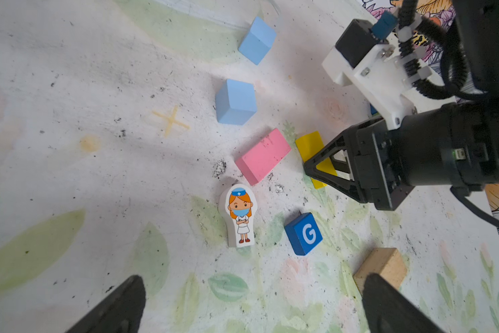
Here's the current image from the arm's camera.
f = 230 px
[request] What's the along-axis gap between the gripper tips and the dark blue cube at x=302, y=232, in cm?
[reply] 11.0 centimeters
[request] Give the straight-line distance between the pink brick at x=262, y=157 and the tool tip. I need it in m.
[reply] 0.143 meters
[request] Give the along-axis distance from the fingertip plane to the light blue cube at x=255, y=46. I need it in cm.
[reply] 23.0 centimeters
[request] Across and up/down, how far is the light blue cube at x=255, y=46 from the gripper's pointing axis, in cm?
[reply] 0.4 centimeters right; 7.9 centimeters up
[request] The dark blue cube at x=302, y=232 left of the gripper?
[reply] no
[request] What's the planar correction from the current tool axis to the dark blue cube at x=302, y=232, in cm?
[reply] 4.9 centimeters right; 7.4 centimeters down
